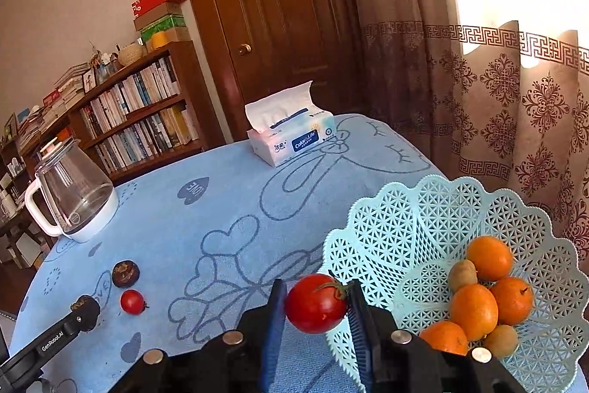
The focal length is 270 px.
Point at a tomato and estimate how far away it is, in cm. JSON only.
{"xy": [316, 303], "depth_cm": 10.6}
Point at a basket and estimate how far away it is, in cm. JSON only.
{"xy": [408, 218], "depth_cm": 23.6}
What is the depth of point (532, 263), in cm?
17.6
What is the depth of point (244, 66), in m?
1.169
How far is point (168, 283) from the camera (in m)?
0.269
